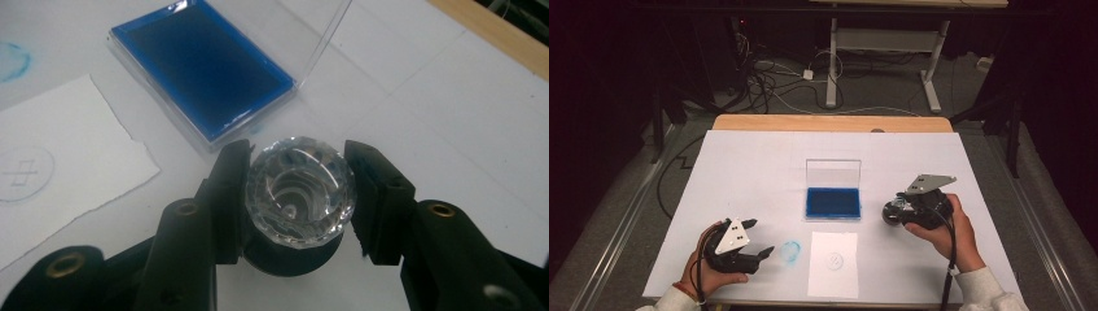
Q: In this photo, does the point at (386,98) lie less than 60 centimeters from the point the shot was taken from? Return a boolean.
A: True
Q: Depth comparison between the point at (279,263) and the point at (153,38): which is farther?
A: point at (153,38)
Q: Quick one: depth of the point at (224,91)? Report lengths in centimeters.
A: 21
